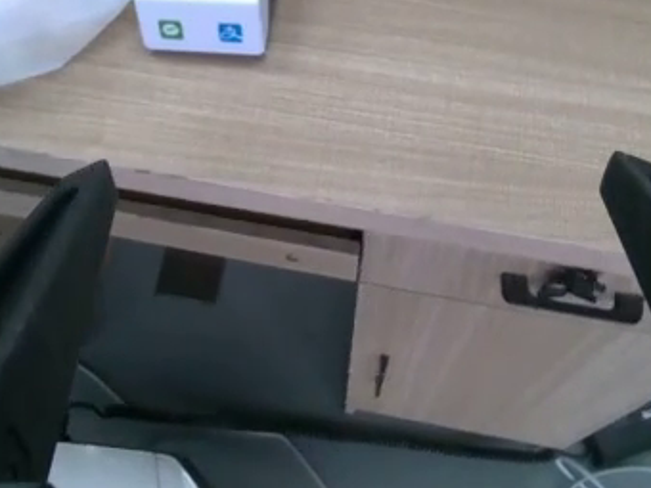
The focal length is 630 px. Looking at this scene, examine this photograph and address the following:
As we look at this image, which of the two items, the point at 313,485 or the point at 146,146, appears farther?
the point at 313,485

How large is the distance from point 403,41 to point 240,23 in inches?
4.93

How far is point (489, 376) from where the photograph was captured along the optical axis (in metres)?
0.72

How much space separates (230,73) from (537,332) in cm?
36.2

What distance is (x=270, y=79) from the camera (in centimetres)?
45.6

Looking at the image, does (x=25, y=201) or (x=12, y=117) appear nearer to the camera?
(x=12, y=117)

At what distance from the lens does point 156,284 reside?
1.15m

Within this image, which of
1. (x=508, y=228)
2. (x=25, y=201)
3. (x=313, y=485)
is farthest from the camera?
(x=313, y=485)

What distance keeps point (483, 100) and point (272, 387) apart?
73.2 cm

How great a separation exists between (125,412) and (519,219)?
0.84 meters

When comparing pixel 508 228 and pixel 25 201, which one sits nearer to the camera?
pixel 508 228

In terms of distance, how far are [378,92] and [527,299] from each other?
20.3 centimetres

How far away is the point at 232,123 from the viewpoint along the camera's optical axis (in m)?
0.44

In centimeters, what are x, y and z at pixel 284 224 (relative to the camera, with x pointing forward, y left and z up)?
(51.0, 3.4, 1.6)

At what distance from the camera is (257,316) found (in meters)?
1.12

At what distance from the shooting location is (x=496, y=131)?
0.44m

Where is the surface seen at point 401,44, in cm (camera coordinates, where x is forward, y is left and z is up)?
(47.4, -5.7, 15.2)

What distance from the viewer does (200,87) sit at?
1.486 feet

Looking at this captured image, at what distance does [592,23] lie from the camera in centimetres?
49.0

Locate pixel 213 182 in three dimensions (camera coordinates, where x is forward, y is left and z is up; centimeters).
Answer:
(42.3, 7.6, 4.2)

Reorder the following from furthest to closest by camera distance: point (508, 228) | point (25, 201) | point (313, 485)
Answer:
point (313, 485), point (25, 201), point (508, 228)

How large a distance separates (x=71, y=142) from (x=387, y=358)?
445mm

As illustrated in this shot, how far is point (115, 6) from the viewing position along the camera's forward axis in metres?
0.47
